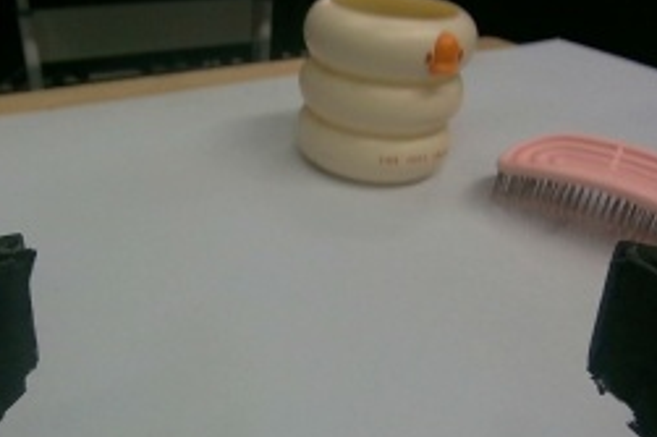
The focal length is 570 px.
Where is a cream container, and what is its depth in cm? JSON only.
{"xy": [383, 87], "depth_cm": 32.1}
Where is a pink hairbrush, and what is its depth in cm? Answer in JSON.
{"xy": [624, 187], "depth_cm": 30.4}
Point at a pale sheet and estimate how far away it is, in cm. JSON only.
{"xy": [229, 278], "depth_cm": 27.5}
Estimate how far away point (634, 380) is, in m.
0.080
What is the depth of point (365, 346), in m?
0.241
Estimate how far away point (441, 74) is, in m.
0.314
